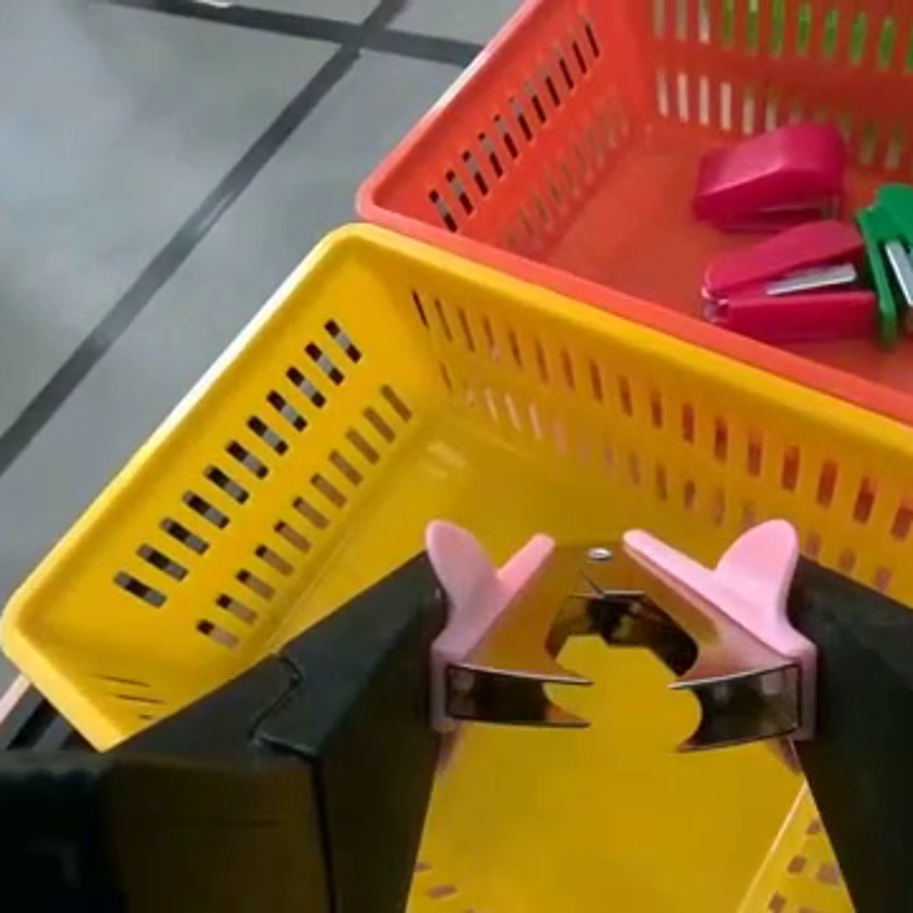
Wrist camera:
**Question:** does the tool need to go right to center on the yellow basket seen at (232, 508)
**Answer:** No

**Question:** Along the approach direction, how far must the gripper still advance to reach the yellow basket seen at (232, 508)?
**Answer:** 7.1 cm

